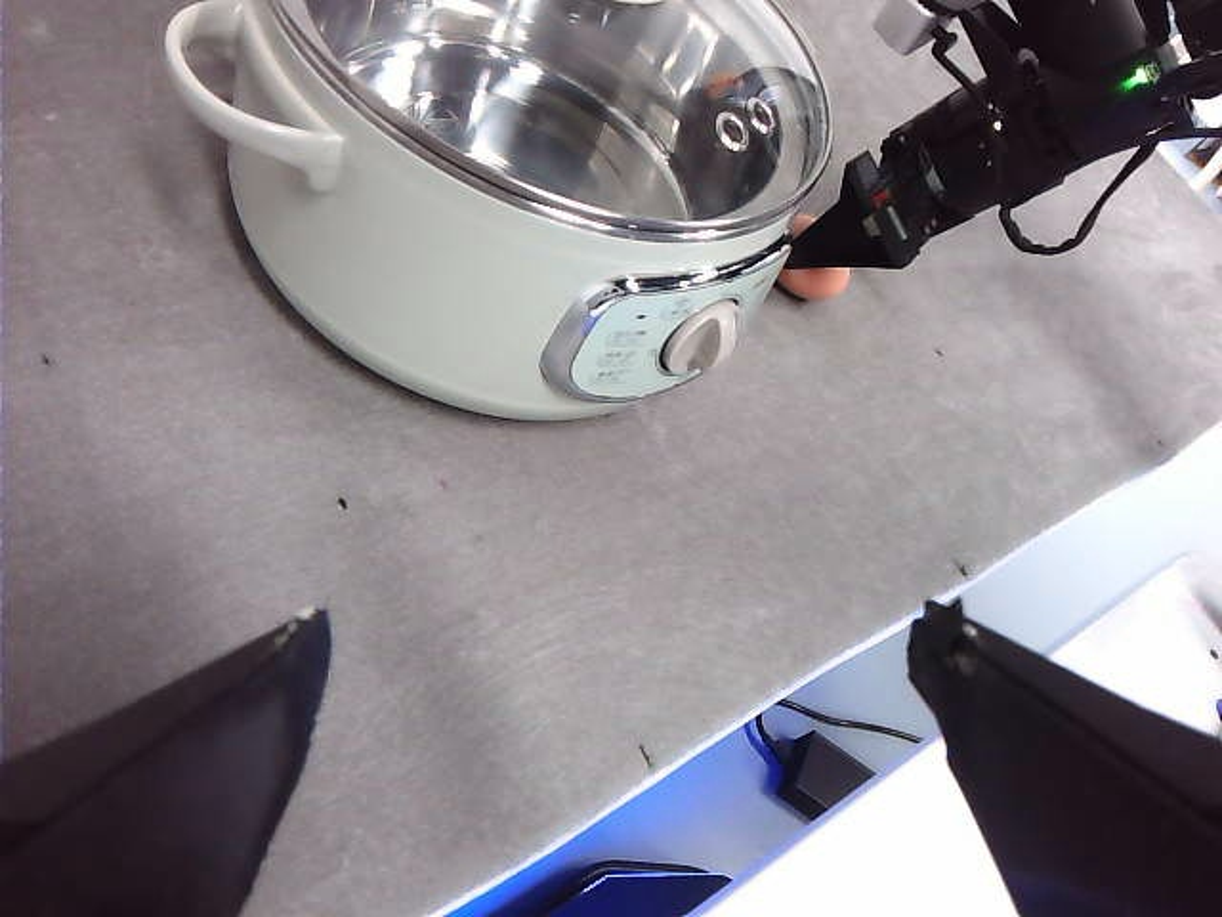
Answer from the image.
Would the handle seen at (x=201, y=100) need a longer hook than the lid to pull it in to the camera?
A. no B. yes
A
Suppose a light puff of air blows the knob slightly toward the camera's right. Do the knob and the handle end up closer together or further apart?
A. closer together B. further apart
B
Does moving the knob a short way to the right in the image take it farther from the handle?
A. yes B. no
A
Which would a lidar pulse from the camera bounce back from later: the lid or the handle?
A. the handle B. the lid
B
